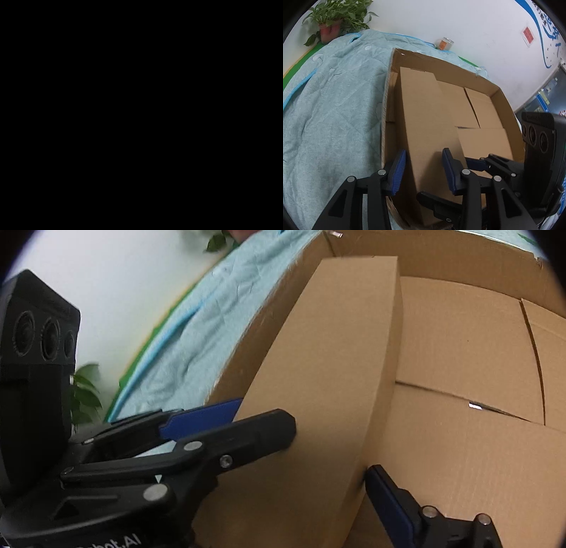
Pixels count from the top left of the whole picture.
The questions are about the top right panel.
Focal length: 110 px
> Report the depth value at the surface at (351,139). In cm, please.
Approx. 16.6 centimeters
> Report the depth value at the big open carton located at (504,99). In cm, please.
Approx. 37.6 centimeters
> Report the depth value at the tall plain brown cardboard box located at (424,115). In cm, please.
Approx. 15.6 centimeters
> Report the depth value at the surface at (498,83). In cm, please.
Approx. 116.2 centimeters
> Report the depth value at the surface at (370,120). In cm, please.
Approx. 19.9 centimeters
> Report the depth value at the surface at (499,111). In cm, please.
Approx. 39.3 centimeters
